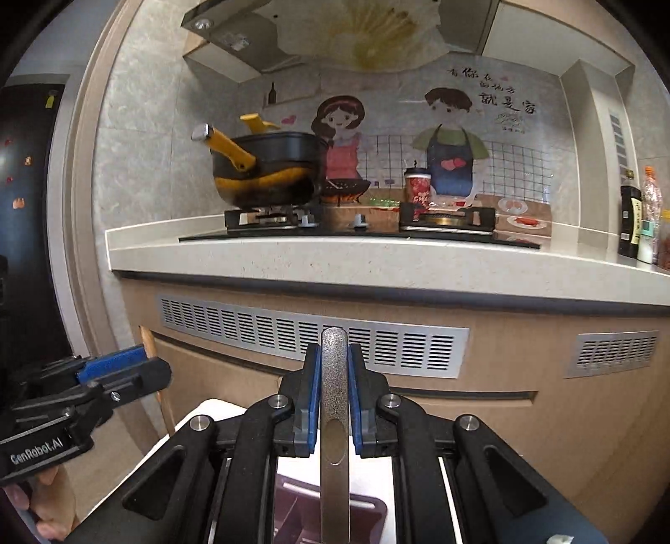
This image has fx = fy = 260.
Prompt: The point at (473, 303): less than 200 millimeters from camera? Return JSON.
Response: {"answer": false}

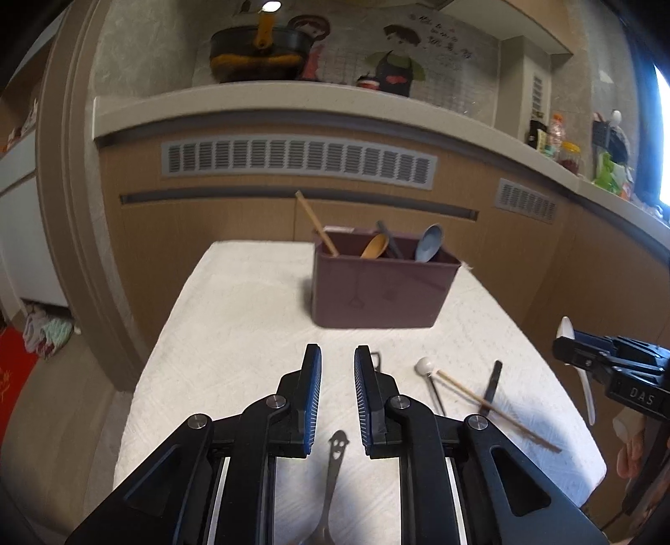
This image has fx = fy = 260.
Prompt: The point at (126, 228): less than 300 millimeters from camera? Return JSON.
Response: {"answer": false}

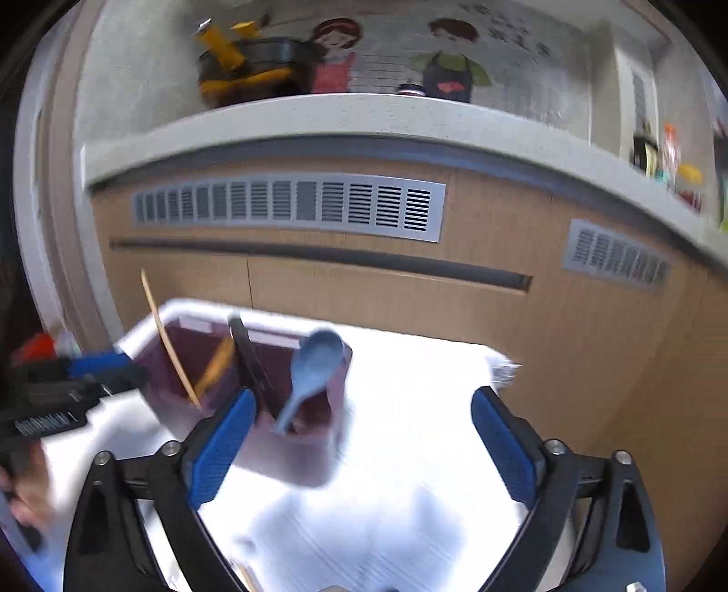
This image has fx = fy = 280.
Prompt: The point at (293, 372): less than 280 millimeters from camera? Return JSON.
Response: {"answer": true}

